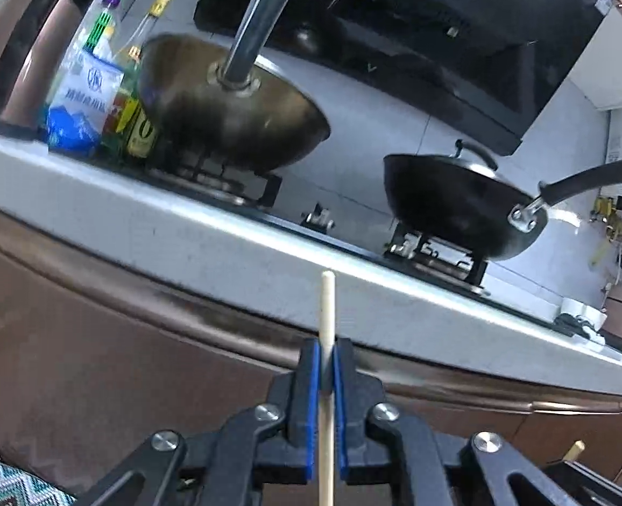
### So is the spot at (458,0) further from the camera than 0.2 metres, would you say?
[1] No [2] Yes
2

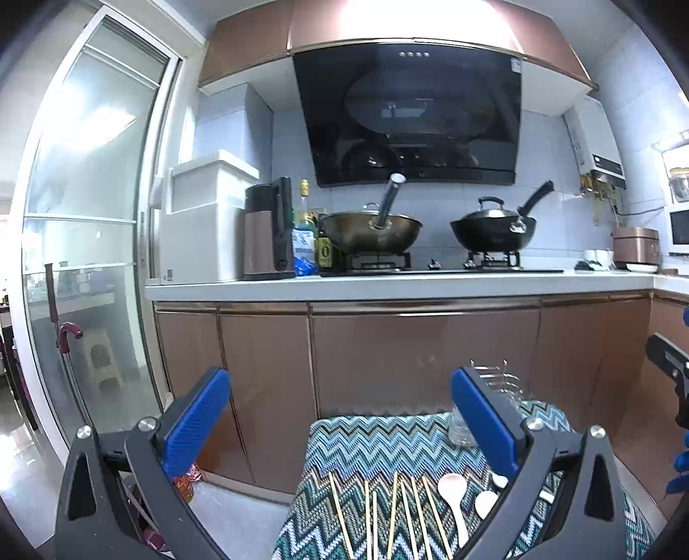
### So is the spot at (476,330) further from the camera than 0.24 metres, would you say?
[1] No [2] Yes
2

